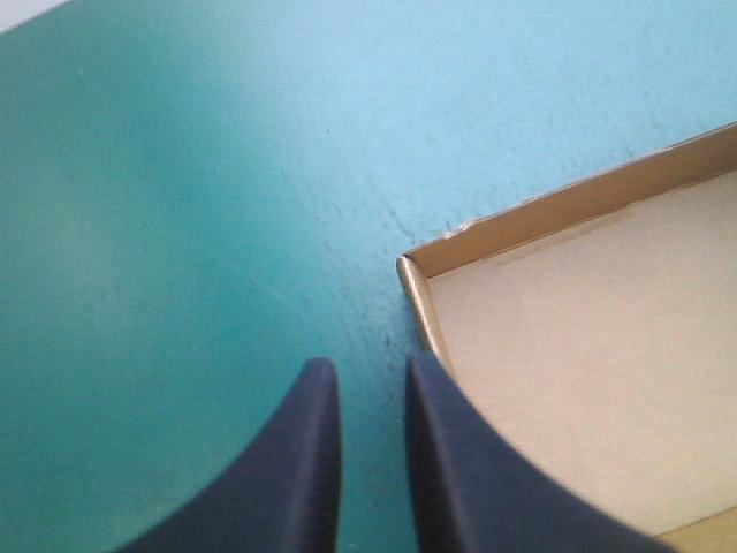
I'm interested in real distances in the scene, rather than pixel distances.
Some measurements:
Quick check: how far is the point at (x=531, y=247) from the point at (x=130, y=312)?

Approximately 24.7 centimetres.

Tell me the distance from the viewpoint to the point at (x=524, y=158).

Approximately 34.8 centimetres.

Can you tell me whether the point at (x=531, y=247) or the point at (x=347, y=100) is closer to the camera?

The point at (x=531, y=247).

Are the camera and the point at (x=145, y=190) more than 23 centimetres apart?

Yes.

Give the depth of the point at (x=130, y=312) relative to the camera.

Approximately 36.1 centimetres.

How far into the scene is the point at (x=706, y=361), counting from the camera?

Approximately 28.9 centimetres.

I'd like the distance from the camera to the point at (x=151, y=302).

Approximately 36.1 centimetres.

